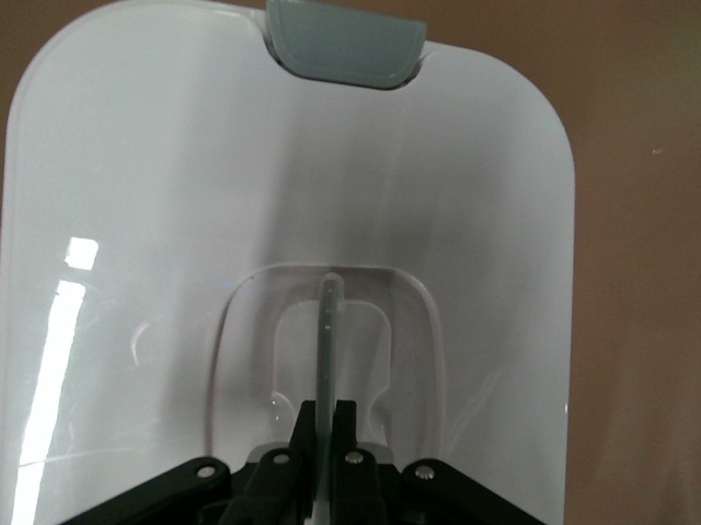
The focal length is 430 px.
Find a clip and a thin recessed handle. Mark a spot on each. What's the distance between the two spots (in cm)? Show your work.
Clip: at (345, 45), depth: about 17.6 cm
Thin recessed handle: at (363, 341), depth: about 20.0 cm
Gap across the image: about 12.8 cm
Depth gap = 20.0 - 17.6 = 2.4 cm
Straight-line distance = sqrt(gap across the image^2 + depth gap^2) = sqrt(12.8^2 + 2.4^2) = 13.0 cm
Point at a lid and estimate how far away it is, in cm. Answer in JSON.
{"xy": [165, 219], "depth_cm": 17.8}
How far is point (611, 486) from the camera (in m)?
0.412
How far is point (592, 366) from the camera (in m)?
0.399
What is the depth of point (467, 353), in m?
0.209
